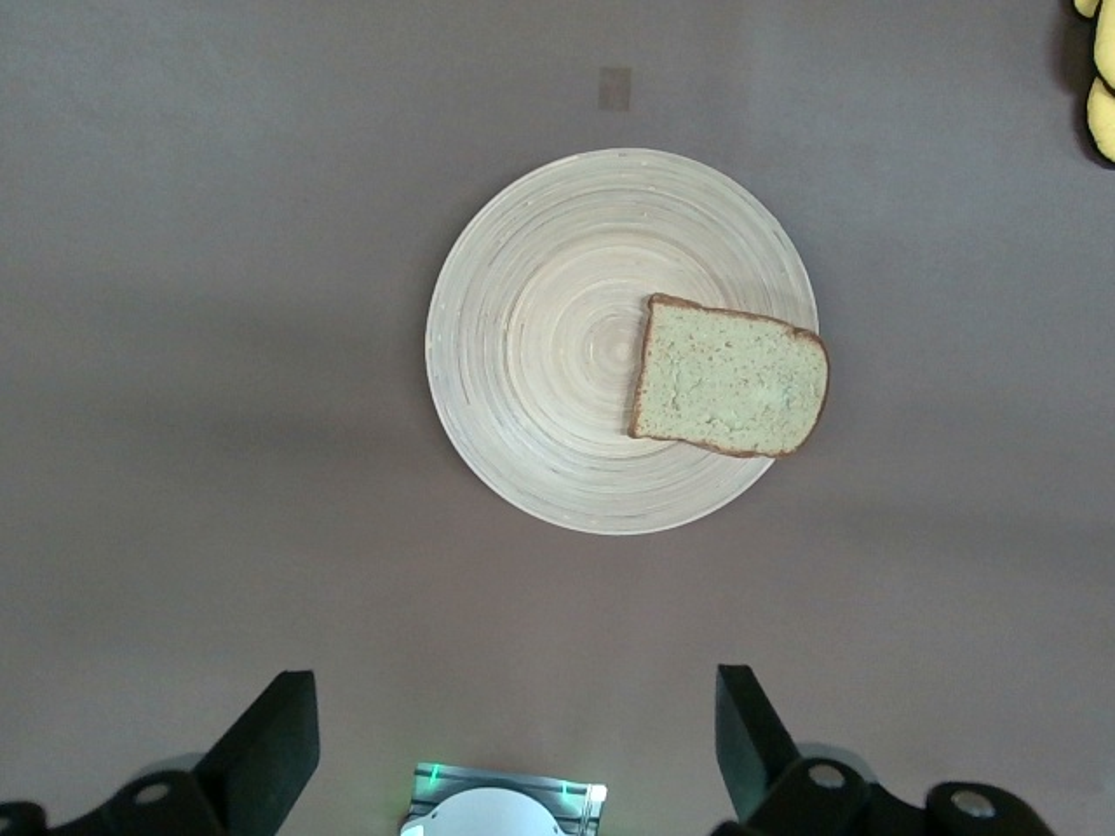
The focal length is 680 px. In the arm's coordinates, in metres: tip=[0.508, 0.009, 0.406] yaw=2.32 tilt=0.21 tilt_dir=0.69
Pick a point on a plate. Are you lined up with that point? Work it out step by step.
Plate: pixel (539, 349)
Spot straight below the gripper: (555, 354)
Offset right in the picture ~ -0.013 m
Offset up in the picture ~ 0.005 m
Picture right, in the arm's axes = (cos(yaw), sin(yaw)) = (cos(2.32), sin(2.32)) = (-0.681, 0.732)
Picture up, in the arm's axes = (-sin(yaw), cos(yaw)) = (-0.732, -0.681)
Move = offset right * picture right + offset up * picture up = -0.013 * (-0.681, 0.732) + 0.005 * (-0.732, -0.681) = (0.005, -0.013) m
Goal = tip + move = (0.508, 0.009) + (0.005, -0.013) = (0.513, -0.004) m
Distance to move = sqrt(0.005**2 + (-0.013)**2) = 0.014 m
Lined up (within 0.02 m)? 0.014 < 0.02, so yes
